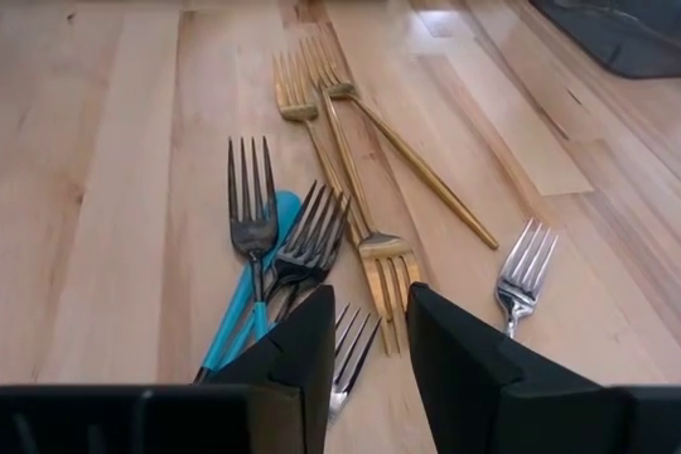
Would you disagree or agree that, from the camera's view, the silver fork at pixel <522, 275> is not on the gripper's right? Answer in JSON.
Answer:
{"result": "disagree"}
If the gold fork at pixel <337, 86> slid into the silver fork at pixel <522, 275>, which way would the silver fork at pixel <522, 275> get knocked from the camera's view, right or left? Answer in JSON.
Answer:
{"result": "right"}
